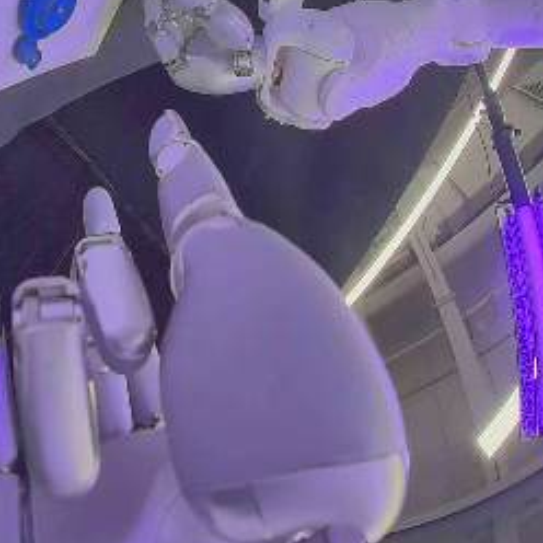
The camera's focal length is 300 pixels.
Camera distance of the spot at pixel (441,362)? (in m) Tell me briefly.
The depth at the spot at pixel (441,362) is 2.69m.
Camera distance of the spot at pixel (244,156)? (in m) Tell me briefly.
The depth at the spot at pixel (244,156) is 1.15m.
Camera distance of the spot at pixel (25,75)? (in m) Tell me briefly.
The depth at the spot at pixel (25,75) is 0.19m.
